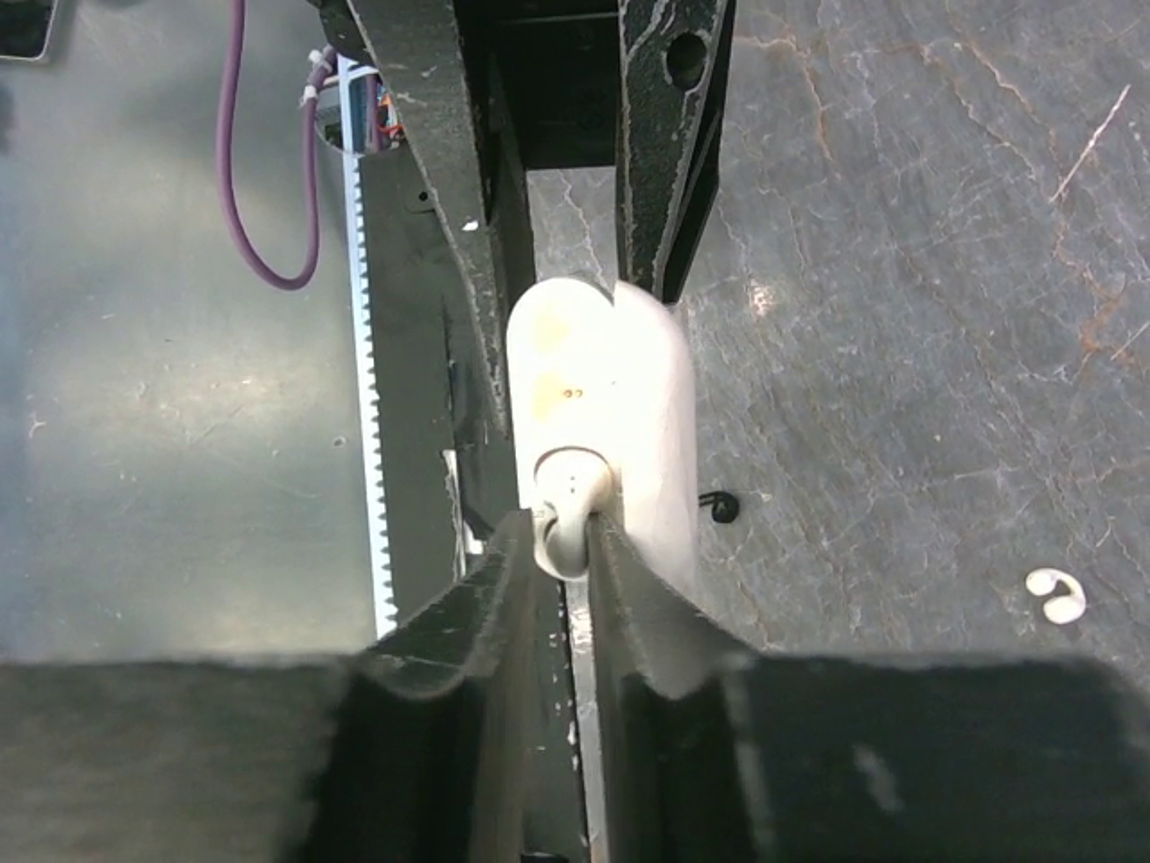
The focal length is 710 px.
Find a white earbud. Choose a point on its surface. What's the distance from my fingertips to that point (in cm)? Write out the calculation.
Where the fingertips would meet: pixel (562, 531), depth ≈ 14.9 cm
White earbud: pixel (1064, 610), depth ≈ 35.5 cm
Forward = object depth - fingertip depth = 35.5 - 14.9 = 20.6 cm
Right of the fingertips ≈ 25.4 cm
Down from the fingertips ≈ 7.0 cm
Straight-line distance = √(forward² + right² + down²) = √(20.6² + 25.4² + 7.0²) = 33.4 cm
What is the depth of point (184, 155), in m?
0.526
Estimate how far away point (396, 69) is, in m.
0.129
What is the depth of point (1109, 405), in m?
0.358
